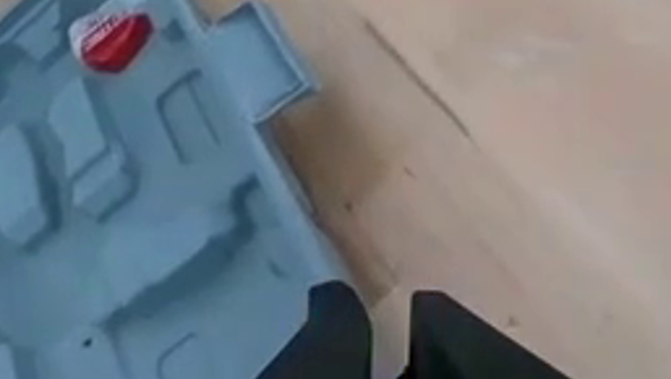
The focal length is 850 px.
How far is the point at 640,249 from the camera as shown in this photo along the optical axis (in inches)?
7.35

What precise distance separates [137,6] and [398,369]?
157mm

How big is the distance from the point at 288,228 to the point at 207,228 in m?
0.03

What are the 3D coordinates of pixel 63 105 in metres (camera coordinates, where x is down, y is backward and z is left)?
(-0.027, -0.272, 0.088)

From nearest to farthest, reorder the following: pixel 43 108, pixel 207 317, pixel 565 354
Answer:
1. pixel 565 354
2. pixel 207 317
3. pixel 43 108

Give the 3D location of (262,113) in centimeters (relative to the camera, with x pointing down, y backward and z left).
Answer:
(-2.0, -22.1, 1.9)

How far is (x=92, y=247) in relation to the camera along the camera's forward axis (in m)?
0.26

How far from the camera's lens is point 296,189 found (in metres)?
0.22

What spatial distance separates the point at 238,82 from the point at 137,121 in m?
0.05

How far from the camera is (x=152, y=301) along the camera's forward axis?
0.23 meters

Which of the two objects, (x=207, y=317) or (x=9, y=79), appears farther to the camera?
(x=9, y=79)

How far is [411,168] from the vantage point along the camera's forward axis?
0.22 metres

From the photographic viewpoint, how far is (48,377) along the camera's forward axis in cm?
24.4

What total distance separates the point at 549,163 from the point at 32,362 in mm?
158

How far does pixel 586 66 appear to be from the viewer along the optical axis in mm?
211

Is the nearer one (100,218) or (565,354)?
(565,354)

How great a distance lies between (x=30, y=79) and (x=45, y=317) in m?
0.10

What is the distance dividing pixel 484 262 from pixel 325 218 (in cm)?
4.8

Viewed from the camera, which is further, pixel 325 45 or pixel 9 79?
pixel 9 79

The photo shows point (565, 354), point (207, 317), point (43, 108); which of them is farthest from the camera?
point (43, 108)

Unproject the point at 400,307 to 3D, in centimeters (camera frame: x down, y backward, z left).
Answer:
(2.9, -20.9, -1.6)

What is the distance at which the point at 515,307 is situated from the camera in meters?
0.20

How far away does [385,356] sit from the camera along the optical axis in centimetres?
20.5
